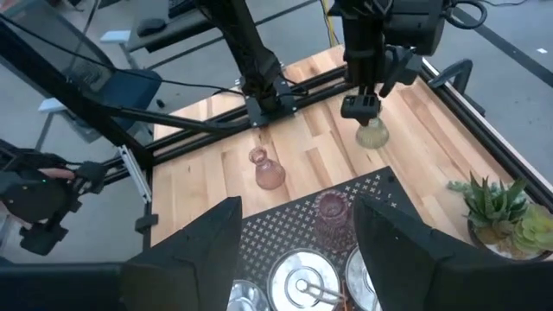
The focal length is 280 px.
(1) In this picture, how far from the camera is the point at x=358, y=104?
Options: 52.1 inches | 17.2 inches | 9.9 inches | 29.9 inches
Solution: 17.2 inches
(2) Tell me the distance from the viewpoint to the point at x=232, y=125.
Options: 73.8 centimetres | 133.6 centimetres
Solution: 73.8 centimetres
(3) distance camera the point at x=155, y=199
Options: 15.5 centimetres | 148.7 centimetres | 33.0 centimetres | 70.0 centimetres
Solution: 70.0 centimetres
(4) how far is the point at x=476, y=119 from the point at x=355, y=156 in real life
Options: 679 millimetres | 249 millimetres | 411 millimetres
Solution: 249 millimetres
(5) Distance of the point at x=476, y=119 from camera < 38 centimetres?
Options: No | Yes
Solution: No
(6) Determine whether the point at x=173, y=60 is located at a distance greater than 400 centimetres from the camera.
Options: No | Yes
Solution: No
